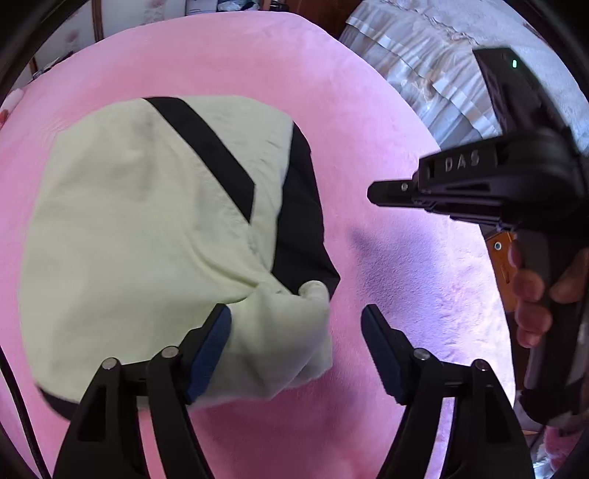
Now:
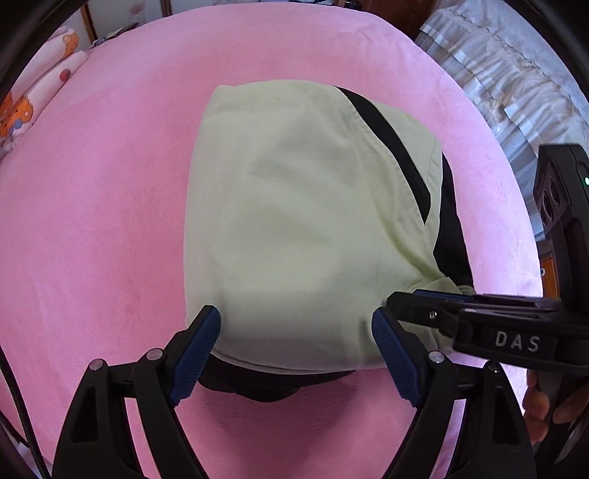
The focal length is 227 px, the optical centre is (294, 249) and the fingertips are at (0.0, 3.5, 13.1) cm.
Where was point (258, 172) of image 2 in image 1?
[39, 217]
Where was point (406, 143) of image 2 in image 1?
[226, 131]
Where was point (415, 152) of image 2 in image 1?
[242, 139]
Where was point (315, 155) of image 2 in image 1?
[98, 180]
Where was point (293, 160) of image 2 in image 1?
[71, 194]
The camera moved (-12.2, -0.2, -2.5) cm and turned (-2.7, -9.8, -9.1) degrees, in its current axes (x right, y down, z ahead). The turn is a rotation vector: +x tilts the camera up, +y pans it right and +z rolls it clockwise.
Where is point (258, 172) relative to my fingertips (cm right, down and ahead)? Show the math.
Same point in image 1: (39, 217)
Lens distortion: too large to triangulate
Estimated depth ≈ 12.9 cm
Right of the camera ≈ -2.1 cm
Down from the camera ≈ -4.6 cm
Offset = (right, down, depth) − fingertips = (-2.1, -4.6, 12.9) − (0.0, 3.5, 13.1) = (-2.1, -8.1, -0.2) cm
Is that point where the fingertips would close? no
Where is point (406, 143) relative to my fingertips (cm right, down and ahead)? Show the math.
Same point in image 1: (226, 131)
Lens distortion: too large to triangulate
Estimated depth ≈ 18.6 cm
Right of the camera ≈ 11.1 cm
Down from the camera ≈ -10.4 cm
Offset = (right, down, depth) − fingertips = (11.1, -10.4, 18.6) − (0.0, 3.5, 13.1) = (11.1, -13.9, 5.5) cm
Is that point where the fingertips would close? no
